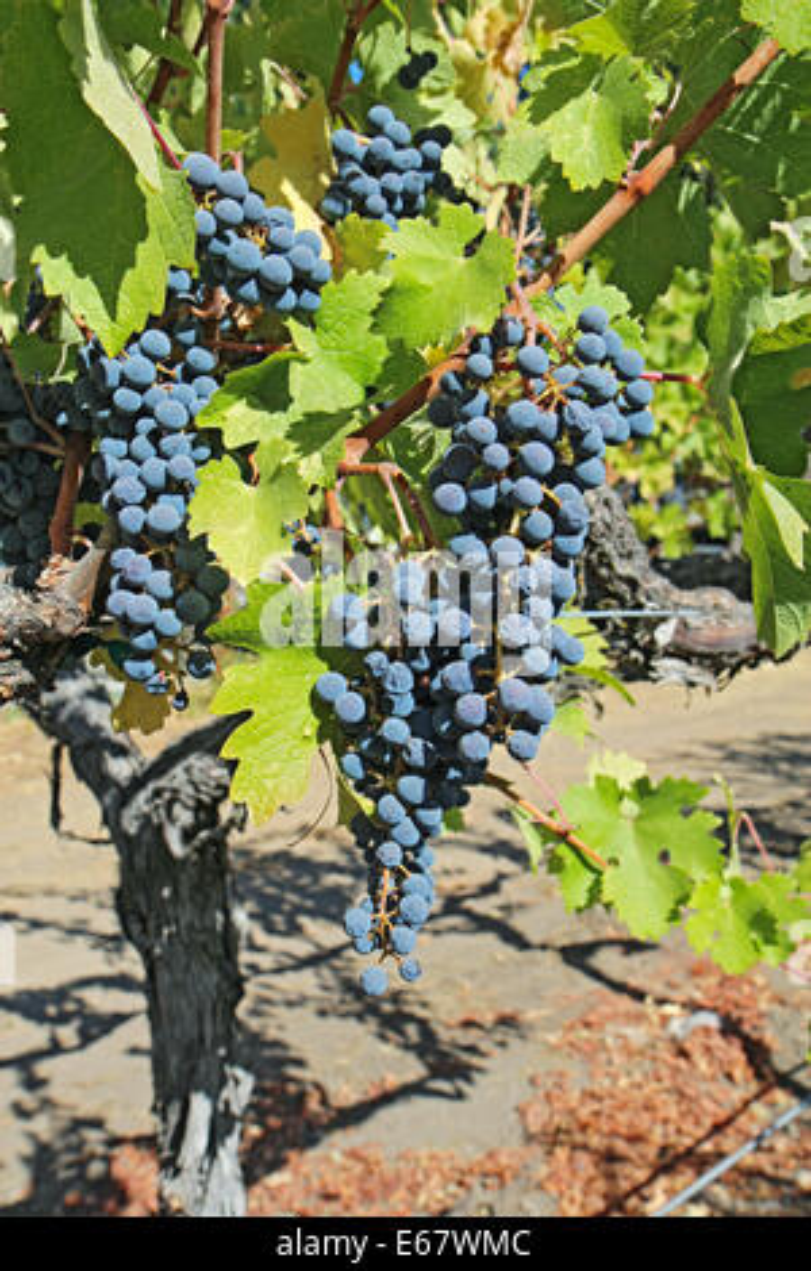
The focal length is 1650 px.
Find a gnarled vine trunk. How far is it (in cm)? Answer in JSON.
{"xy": [171, 934], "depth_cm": 113.7}
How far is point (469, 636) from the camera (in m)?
0.511
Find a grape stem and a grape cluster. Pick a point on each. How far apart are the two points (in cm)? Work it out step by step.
Grape stem: pixel (579, 236), depth ≈ 53.4 cm
Grape cluster: pixel (479, 604), depth ≈ 51.1 cm
Gap in the image plane ≈ 12.4 cm
Depth gap = 53.4 − 51.1 = 2.3 cm
Distance = √(gap in the image plane² + depth gap²) = √(12.4² + 2.3²) = 12.6 cm
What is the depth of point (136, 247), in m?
0.519
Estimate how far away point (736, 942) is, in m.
1.075
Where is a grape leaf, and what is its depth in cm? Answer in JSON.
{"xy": [271, 728], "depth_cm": 54.3}
